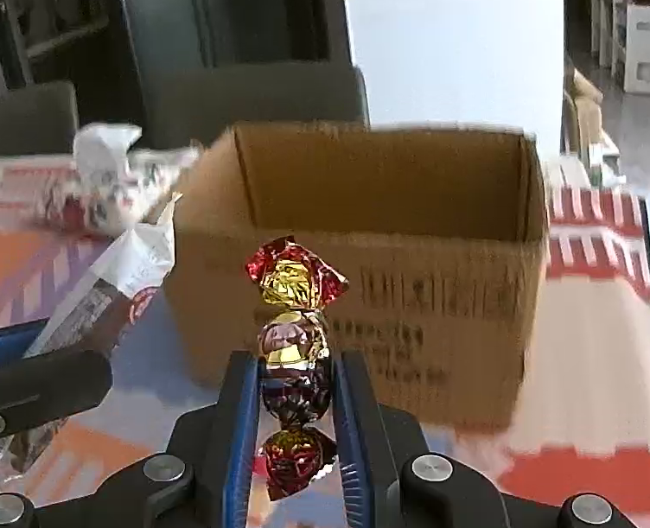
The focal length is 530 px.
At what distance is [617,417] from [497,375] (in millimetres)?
112

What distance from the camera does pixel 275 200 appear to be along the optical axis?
1.438 ft

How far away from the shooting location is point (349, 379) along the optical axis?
0.10 m

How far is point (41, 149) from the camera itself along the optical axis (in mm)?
992

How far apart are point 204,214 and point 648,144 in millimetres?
2665

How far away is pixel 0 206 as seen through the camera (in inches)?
28.72

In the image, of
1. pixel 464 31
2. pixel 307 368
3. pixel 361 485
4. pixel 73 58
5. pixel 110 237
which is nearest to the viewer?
pixel 361 485

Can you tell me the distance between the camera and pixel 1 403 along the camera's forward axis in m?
0.10

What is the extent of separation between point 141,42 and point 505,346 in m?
1.75

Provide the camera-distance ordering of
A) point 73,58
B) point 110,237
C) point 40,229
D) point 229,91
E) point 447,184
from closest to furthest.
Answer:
point 447,184 → point 110,237 → point 40,229 → point 229,91 → point 73,58

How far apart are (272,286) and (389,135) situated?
27.0cm

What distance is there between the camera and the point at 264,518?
0.29 m

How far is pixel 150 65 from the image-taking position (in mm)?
1693

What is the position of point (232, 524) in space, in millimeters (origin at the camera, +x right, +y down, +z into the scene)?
(-13, 38, 71)

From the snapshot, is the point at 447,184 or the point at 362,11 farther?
the point at 362,11

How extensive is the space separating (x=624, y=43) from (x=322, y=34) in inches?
101.92

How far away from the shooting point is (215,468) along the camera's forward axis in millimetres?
79

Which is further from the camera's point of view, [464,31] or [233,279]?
[464,31]

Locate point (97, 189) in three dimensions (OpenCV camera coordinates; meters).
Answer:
(-0.269, -0.085, 0.586)

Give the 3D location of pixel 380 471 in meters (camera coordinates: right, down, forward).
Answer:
(0.009, 0.033, 0.080)

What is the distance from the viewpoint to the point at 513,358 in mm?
280

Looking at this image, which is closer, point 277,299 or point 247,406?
point 247,406

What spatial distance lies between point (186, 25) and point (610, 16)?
3.12 metres
